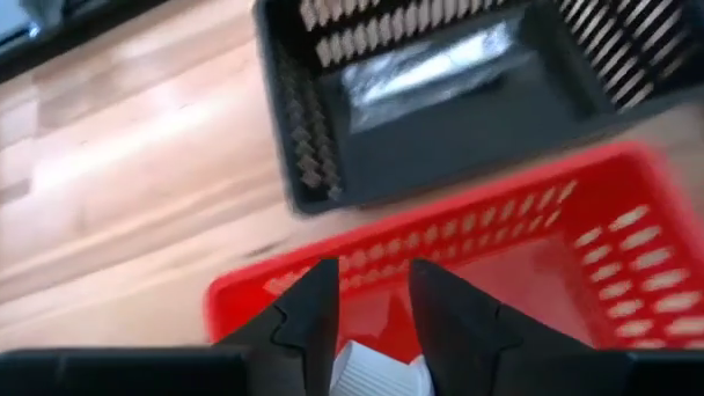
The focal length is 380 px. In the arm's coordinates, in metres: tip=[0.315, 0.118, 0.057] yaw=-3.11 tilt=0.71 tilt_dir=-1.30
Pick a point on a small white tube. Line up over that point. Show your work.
Small white tube: pixel (368, 376)
Spot straight below the gripper: (395, 301)
Offset right in the image ~ -0.001 m
Offset up in the image ~ -0.026 m
Image right, in the arm's axes = (cos(yaw), sin(yaw)) = (cos(-3.11), sin(-3.11)) = (-1.000, -0.032)
Image up, in the arm's axes = (-sin(yaw), cos(yaw)) = (0.032, -1.000)
Move = offset right * image right + offset up * image up = -0.001 * (-1.000, -0.032) + (-0.026) * (0.032, -1.000) = (0.000, 0.026) m
New position = tip + move = (0.315, 0.118) + (0.000, 0.026) = (0.315, 0.144) m
Distance to move = sqrt(0.000**2 + 0.026**2) = 0.026 m
Lined up already (within 0.02 m)? 0.026 >= 0.02, so no
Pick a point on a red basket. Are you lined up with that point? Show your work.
Red basket: pixel (571, 255)
Spot straight below the gripper: (395, 301)
Offset right in the image ~ 0.077 m
Offset up in the image ~ 0.017 m
Image right, in the arm's axes = (cos(yaw), sin(yaw)) = (cos(-3.11), sin(-3.11)) = (-1.000, -0.032)
Image up, in the arm's axes = (-sin(yaw), cos(yaw)) = (0.032, -1.000)
Move = offset right * image right + offset up * image up = 0.077 * (-1.000, -0.032) + 0.017 * (0.032, -1.000) = (-0.076, -0.019) m
New position = tip + move = (0.315, 0.118) + (-0.076, -0.019) = (0.239, 0.099) m
Distance to move = sqrt((-0.076)**2 + (-0.019)**2) = 0.078 m
Lined up (within 0.02 m)? 0.078 >= 0.02, so no
